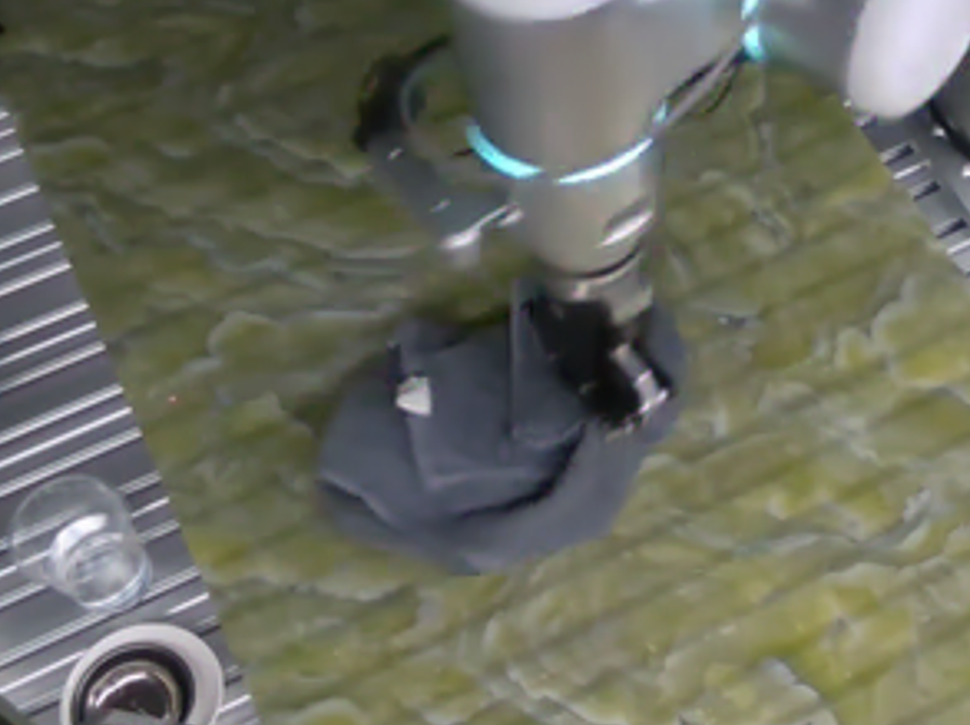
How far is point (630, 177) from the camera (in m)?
0.777
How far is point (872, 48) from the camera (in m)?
0.696
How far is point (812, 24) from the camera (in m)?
0.709
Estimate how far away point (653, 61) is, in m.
0.720
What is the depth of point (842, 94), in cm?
72.8
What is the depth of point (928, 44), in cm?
69.9
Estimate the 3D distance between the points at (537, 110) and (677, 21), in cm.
7.7
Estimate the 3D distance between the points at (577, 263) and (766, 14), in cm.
17.2
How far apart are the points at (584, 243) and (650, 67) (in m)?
0.114
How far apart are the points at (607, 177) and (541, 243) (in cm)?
6.1
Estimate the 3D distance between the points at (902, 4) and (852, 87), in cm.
4.8
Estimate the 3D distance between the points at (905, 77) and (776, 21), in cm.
6.8
